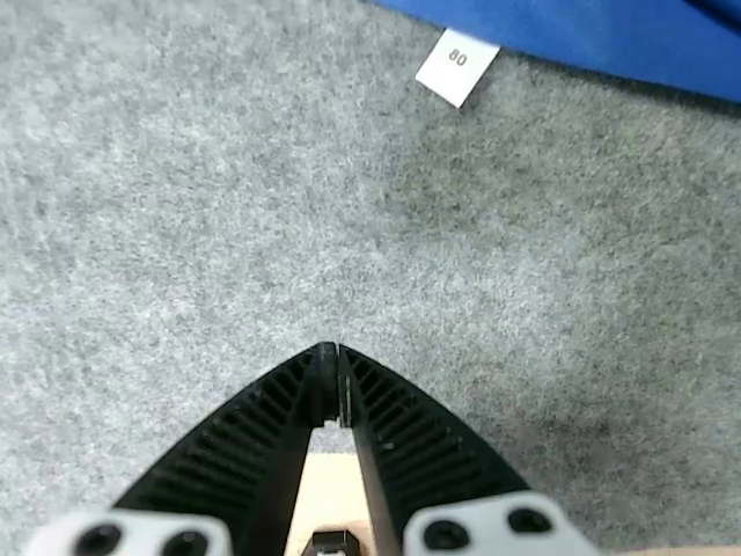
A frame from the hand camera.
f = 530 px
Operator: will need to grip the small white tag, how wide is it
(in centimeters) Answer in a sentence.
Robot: The width across the small white tag works out to 1.4 cm.
